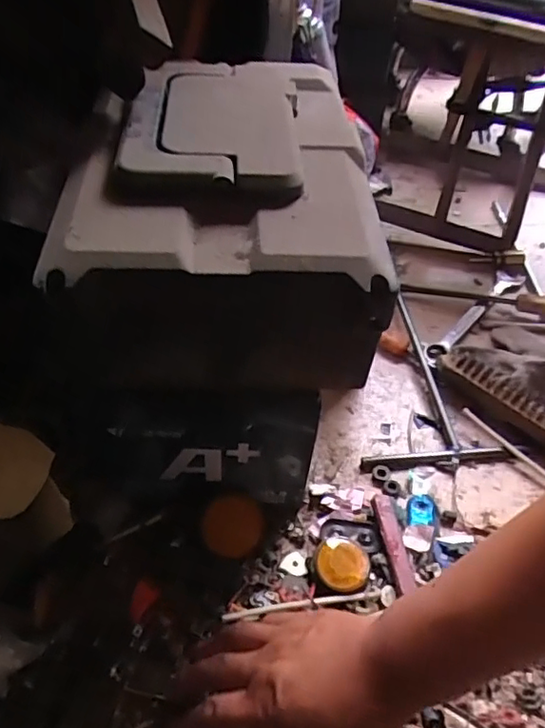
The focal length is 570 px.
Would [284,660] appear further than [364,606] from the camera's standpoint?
No

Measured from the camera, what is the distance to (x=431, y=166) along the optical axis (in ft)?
3.249

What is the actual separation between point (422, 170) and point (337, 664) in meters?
0.854

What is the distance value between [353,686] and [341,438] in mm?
296

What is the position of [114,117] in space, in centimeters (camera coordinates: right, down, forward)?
(-11.6, -18.1, 42.2)

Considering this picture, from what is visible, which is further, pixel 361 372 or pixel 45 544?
pixel 45 544

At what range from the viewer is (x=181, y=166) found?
35.8 centimetres

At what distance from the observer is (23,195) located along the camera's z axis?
47.9cm

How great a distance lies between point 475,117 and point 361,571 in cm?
69.5

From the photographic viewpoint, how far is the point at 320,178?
38.2 cm

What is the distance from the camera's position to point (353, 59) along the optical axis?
1039 millimetres

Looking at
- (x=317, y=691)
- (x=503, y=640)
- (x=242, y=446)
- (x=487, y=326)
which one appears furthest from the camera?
(x=487, y=326)

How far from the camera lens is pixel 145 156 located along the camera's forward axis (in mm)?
361

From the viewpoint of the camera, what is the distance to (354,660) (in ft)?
1.049

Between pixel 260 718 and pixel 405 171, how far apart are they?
872mm

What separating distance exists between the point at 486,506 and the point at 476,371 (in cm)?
14.9

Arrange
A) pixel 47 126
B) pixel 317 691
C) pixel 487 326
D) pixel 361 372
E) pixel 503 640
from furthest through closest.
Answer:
1. pixel 487 326
2. pixel 47 126
3. pixel 361 372
4. pixel 317 691
5. pixel 503 640

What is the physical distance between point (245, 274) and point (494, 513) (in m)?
0.362

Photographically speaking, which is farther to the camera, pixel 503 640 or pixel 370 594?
pixel 370 594

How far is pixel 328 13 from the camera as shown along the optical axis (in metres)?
0.857

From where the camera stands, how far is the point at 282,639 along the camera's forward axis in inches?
14.63

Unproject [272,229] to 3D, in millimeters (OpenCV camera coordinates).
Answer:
(0, -80, 341)

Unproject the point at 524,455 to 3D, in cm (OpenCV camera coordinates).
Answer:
(25.4, 9.2, 57.9)
